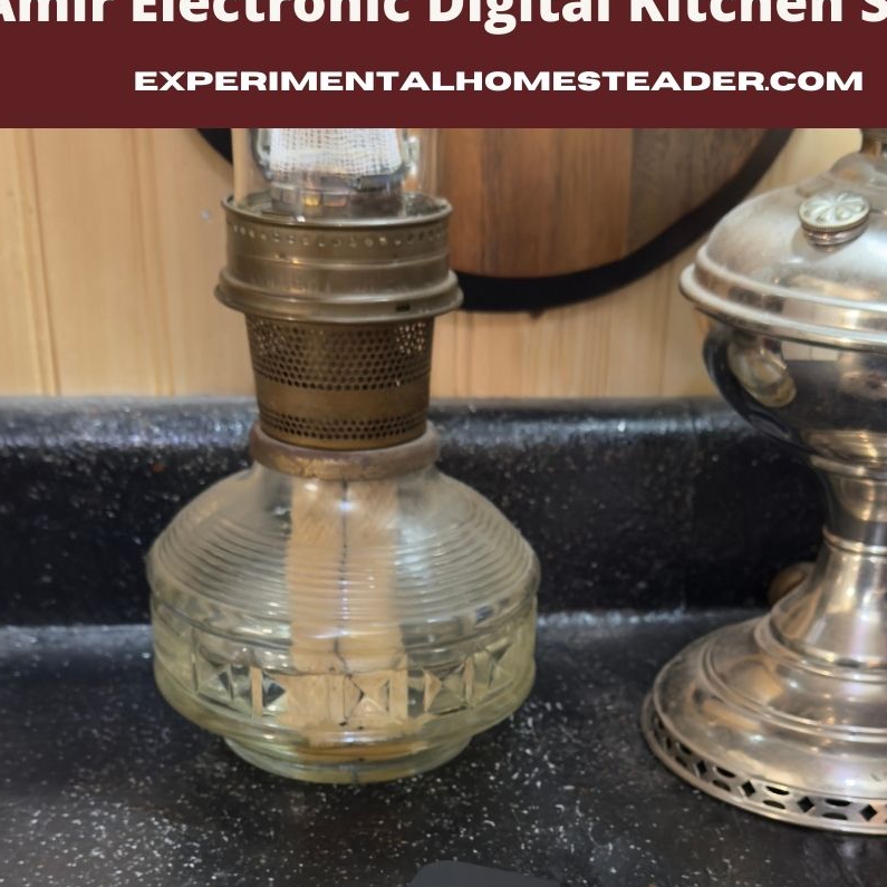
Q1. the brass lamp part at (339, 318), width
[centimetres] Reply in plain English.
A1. Edge to edge, the brass lamp part at (339, 318) spans 8.0 centimetres.

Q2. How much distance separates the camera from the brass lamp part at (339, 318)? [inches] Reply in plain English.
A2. The brass lamp part at (339, 318) lies at roughly 28.5 inches from the camera.

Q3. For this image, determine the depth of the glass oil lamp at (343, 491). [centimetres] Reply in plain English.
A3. Relative to the camera, the glass oil lamp at (343, 491) sits at a depth of 77.0 centimetres.

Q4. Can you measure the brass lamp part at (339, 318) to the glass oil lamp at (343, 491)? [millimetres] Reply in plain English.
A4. The vector from the brass lamp part at (339, 318) to the glass oil lamp at (343, 491) has a length of 70 millimetres.

